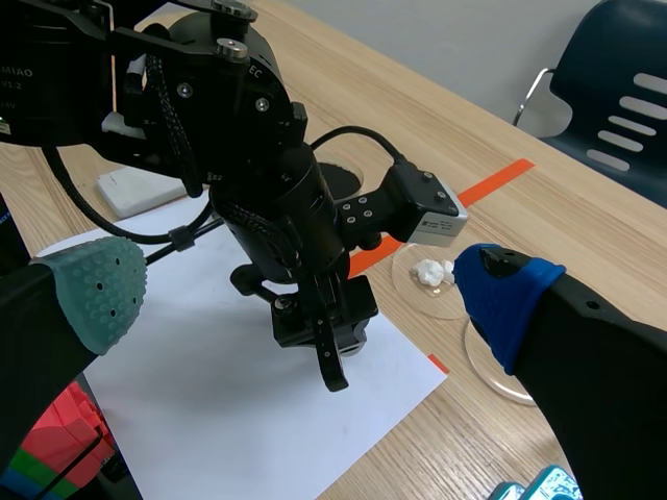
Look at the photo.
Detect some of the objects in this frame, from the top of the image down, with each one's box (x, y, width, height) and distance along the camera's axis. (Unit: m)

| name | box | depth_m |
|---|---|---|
| dark blue chair | [514, 0, 153, 207] | 0.923 |
| clear petri dish | [315, 151, 49, 50] | 0.466 |
| orange tape strip | [349, 158, 186, 119] | 0.391 |
| white paper sheet | [85, 200, 360, 300] | 0.288 |
| clear petri dish | [392, 230, 86, 90] | 0.368 |
| white cotton ball | [412, 259, 33, 27] | 0.372 |
| white cotton ball | [442, 260, 12, 24] | 0.376 |
| clear petri dish | [464, 321, 71, 85] | 0.333 |
| red plastic object | [22, 383, 92, 105] | 0.237 |

